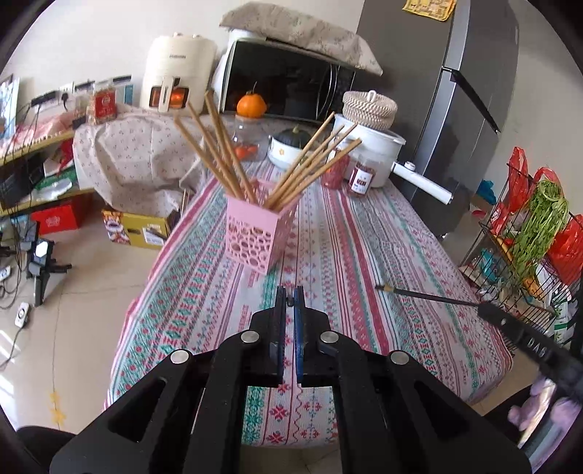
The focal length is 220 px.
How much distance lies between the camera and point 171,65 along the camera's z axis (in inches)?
18.25

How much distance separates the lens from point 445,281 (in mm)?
373

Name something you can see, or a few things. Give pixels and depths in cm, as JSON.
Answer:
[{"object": "chopsticks", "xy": [233, 153], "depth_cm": 21.8}, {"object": "worktop", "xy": [364, 255], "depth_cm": 39.2}, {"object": "pink holder", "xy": [255, 230], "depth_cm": 27.5}]

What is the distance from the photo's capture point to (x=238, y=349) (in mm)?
71

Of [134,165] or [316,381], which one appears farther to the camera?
[134,165]

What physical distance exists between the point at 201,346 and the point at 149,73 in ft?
2.579

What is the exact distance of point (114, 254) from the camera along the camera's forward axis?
618 mm

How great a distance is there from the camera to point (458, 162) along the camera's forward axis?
0.754 m

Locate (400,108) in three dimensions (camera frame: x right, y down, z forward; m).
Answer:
(0.432, -0.512, 0.700)

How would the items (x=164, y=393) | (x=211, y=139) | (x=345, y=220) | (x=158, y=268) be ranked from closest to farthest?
1. (x=164, y=393)
2. (x=211, y=139)
3. (x=158, y=268)
4. (x=345, y=220)

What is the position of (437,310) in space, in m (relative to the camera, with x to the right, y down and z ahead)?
(0.245, 0.121, 0.305)

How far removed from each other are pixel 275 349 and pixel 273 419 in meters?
0.152

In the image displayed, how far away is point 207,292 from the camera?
261mm

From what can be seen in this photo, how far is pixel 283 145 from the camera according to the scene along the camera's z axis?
0.567 meters

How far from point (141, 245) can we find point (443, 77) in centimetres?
122.8

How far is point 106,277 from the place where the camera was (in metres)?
0.541

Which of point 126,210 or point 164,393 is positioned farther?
point 126,210

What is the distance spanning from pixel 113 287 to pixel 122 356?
1.748 feet
